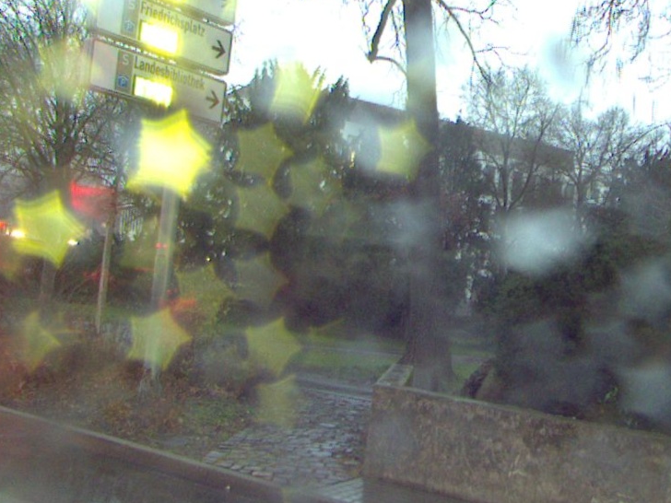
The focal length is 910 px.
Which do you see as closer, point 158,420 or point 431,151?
point 158,420

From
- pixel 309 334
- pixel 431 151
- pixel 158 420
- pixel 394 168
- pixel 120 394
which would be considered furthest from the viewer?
pixel 394 168

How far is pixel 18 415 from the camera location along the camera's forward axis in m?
9.17

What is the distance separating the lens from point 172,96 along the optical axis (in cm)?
1036

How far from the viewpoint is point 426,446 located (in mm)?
7443

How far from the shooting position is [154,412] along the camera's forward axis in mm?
9157

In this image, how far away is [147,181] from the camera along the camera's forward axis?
110ft

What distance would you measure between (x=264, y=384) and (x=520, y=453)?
5.71m

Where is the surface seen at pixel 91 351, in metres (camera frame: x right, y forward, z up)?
(-3.09, 11.76, -1.24)

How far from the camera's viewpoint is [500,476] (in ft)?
23.2

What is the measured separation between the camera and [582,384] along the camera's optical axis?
808 cm

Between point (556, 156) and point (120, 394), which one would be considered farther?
point (556, 156)

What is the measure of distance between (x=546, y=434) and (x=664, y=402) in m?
1.39

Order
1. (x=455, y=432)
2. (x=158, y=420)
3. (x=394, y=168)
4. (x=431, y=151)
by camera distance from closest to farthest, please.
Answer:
(x=455, y=432) < (x=158, y=420) < (x=431, y=151) < (x=394, y=168)

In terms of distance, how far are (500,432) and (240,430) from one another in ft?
10.9

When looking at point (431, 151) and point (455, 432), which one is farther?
point (431, 151)

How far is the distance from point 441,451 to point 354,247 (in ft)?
79.4

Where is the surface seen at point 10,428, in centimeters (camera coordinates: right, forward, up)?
(-317, 908, -169)

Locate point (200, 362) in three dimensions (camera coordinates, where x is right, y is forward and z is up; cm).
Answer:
(-190, 1292, -152)

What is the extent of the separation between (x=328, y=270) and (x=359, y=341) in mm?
2700

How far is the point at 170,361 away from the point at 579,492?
283 inches

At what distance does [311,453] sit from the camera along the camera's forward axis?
337 inches

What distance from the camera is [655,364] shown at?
7.52 meters
